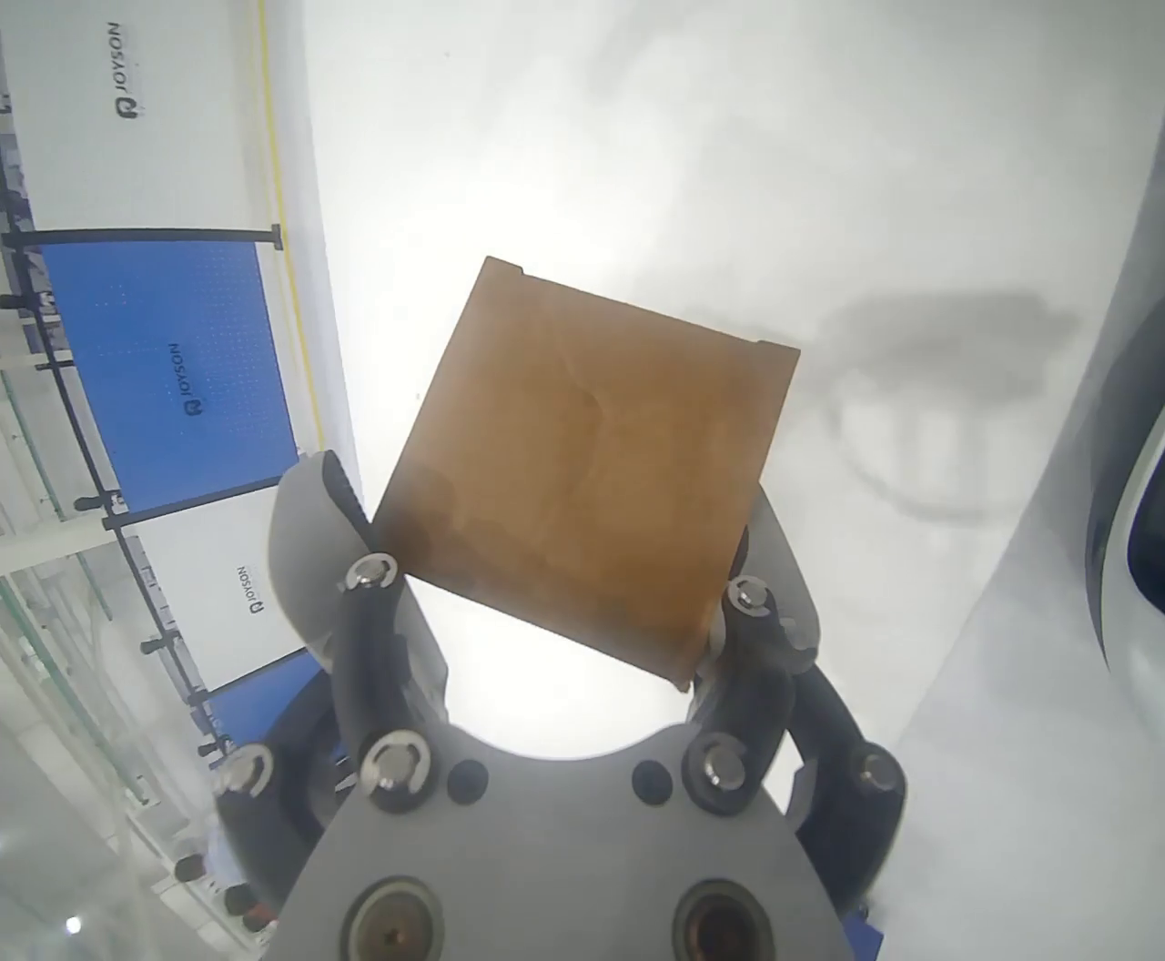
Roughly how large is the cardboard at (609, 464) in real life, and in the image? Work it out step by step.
Real span ≈ 8.3 cm
Opposite edges: (428, 389), (745, 521)
Span in pixels = sqrt((745 - 428)^2 + (521 - 389)^2) = 343 px
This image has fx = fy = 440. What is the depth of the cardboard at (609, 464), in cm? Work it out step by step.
Distance from the camera = focal length * real span / span in pixels = 440 * 8.3 / 343 = 10.6 cm
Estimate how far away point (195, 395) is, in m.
2.51
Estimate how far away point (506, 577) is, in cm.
10.1
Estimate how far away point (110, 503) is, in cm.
238.2
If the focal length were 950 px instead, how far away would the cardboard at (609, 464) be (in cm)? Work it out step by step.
Distance from the camera = focal length * real span / span in pixels = 950 * 8.3 / 343 = 23.0 cm
